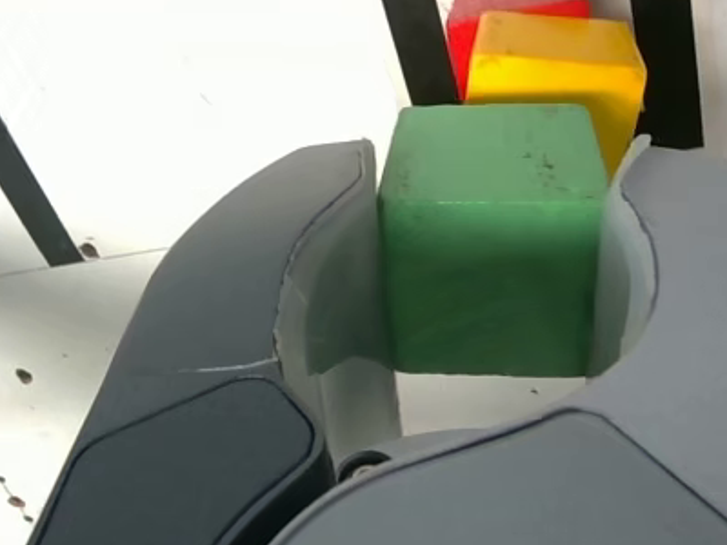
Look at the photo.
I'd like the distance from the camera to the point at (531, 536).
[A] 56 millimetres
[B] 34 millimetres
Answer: [A] 56 millimetres
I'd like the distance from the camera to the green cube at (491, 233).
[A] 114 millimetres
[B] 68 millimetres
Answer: [A] 114 millimetres
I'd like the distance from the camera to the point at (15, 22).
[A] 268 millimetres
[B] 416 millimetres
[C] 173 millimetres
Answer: [A] 268 millimetres
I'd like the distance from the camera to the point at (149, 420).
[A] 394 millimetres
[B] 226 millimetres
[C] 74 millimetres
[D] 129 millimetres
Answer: [C] 74 millimetres
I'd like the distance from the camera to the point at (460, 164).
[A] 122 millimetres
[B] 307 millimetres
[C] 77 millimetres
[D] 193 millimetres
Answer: [A] 122 millimetres
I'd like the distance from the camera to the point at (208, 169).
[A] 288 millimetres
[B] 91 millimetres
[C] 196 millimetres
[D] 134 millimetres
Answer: [A] 288 millimetres
